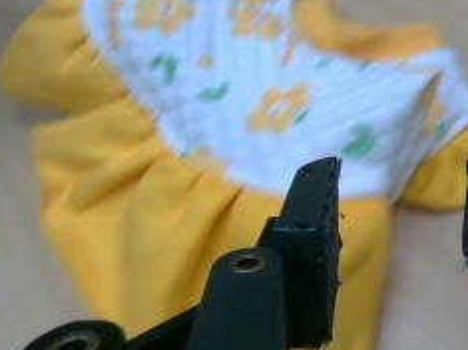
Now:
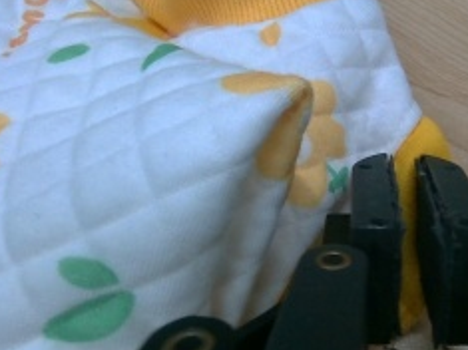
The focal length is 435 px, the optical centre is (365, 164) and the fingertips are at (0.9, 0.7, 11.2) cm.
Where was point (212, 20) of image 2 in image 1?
[367, 58]
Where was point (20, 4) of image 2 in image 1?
[281, 48]
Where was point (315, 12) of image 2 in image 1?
[424, 56]
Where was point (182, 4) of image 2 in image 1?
[356, 49]
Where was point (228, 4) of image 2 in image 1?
[379, 50]
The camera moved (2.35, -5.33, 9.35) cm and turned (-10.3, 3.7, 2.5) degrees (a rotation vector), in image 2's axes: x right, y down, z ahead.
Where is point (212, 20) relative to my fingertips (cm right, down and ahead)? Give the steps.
Same point in image 1: (367, 58)
Lens distortion: small
With the camera's turn undone = (367, 58) rotated by (10.3, -3.7, -2.5) degrees = (331, -29)
Parallax in x = 331 - 212 = 119 px
Pixels from centre = 331 - 365 = -34 px
Depth = (focal length * move right - pixels from centre * move ahead) / parallax = (435 * 2.35 - (-34) * 9.35) / 119 = (1022.25 - (-317.9)) / 119 = 1340.15 / 119 = 11.3 cm
Right of the camera = (x - centre x) * depth / focal length = (212 - 365) * 11.3 / 435 = -4.0 cm
Down from the camera = (y - centre y) * depth / focal length = (20 - 164) * 11.3 / 435 = -3.7 cm
Offset = (right, down, depth) - fingertips = (-4.0, -3.7, 11.3) - (0.9, 0.7, 11.2) = (-4.9, -4.4, 0.1) cm
Would the fingertips close on that exact spot? no
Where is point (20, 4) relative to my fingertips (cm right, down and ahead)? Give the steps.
Same point in image 1: (281, 48)
Lens distortion: small
With the camera's turn undone = (281, 48) rotated by (10.3, -3.7, -2.5) degrees = (237, -39)
Parallax in x = 237 - 20 = 217 px
Pixels from centre = 237 - 365 = -128 px
Depth = (focal length * move right - pixels from centre * move ahead) / parallax = (435 * 2.35 - (-128) * 9.35) / 217 = (1022.25 - (-1196.8)) / 217 = 2219.05 / 217 = 10.2 cm
Right of the camera = (x - centre x) * depth / focal length = (20 - 365) * 10.2 / 435 = -8.1 cm
Down from the camera = (y - centre y) * depth / focal length = (4 - 164) * 10.2 / 435 = -3.8 cm
Offset = (right, down, depth) - fingertips = (-8.1, -3.8, 10.2) - (0.9, 0.7, 11.2) = (-9.0, -4.5, -1.0) cm
Would the fingertips close on that exact spot? no
